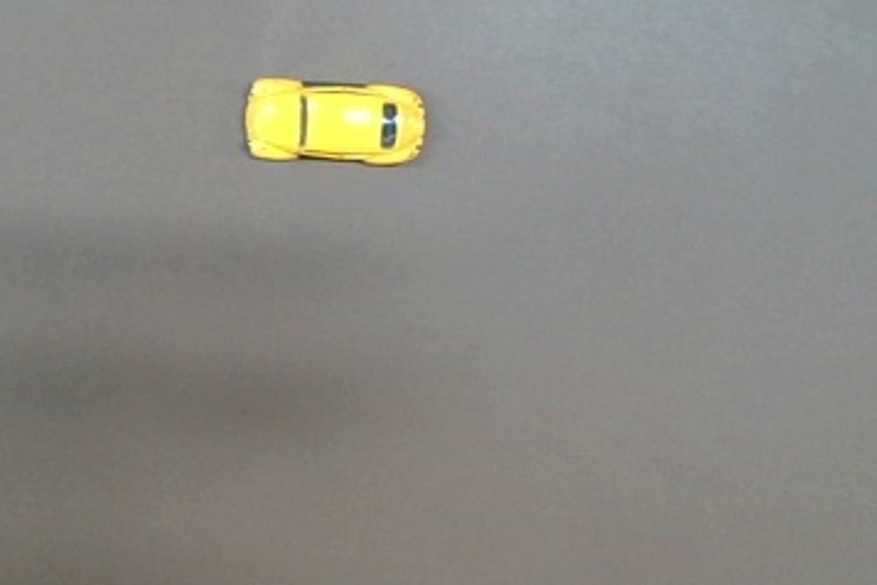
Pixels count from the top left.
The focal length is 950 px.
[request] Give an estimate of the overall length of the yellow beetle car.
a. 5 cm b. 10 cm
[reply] b
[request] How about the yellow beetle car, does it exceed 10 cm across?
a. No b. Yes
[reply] a
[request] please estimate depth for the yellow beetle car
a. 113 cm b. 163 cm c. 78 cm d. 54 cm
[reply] d
